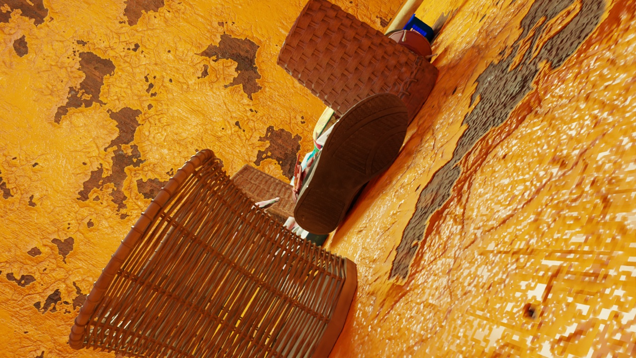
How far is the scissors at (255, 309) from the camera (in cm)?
91.2
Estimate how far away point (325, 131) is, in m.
1.21
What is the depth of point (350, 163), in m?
0.61
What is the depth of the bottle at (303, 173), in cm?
87.5
